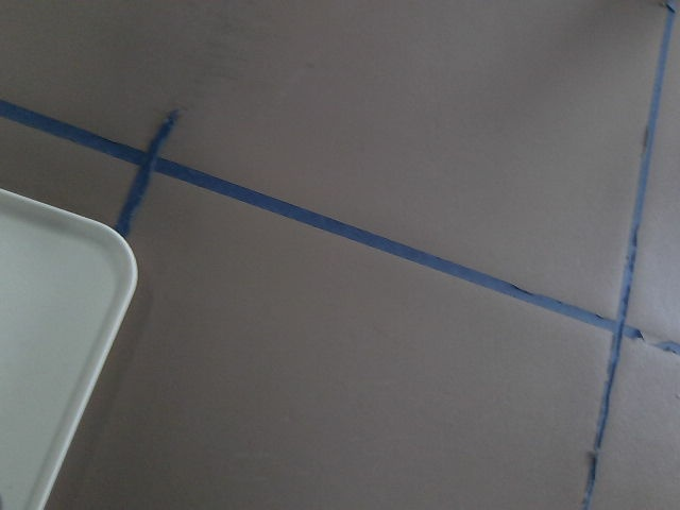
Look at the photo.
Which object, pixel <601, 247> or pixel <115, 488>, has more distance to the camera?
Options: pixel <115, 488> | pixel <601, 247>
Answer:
pixel <601, 247>
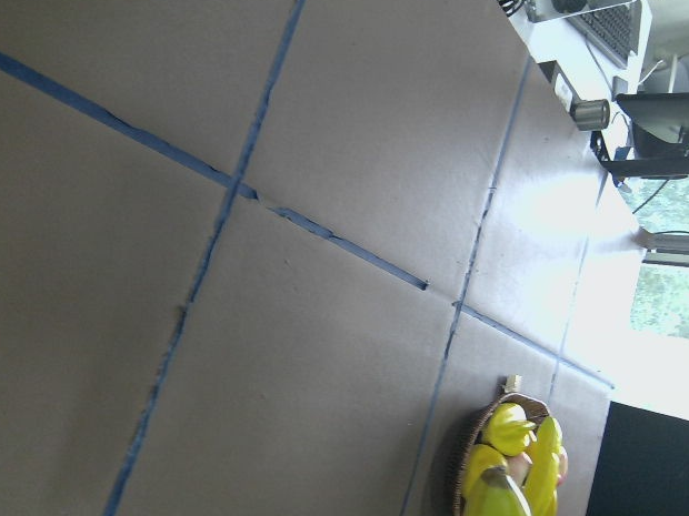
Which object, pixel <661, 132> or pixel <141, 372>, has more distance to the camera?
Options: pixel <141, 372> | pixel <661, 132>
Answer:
pixel <661, 132>
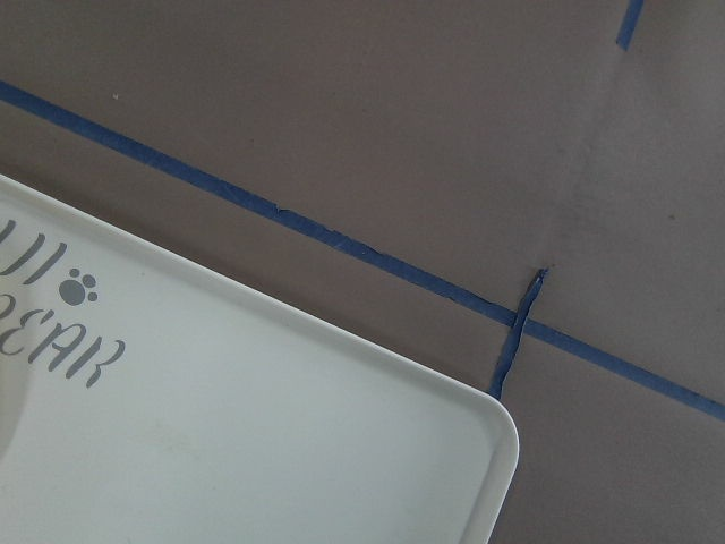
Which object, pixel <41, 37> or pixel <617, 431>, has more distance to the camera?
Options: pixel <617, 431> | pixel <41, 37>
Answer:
pixel <617, 431>
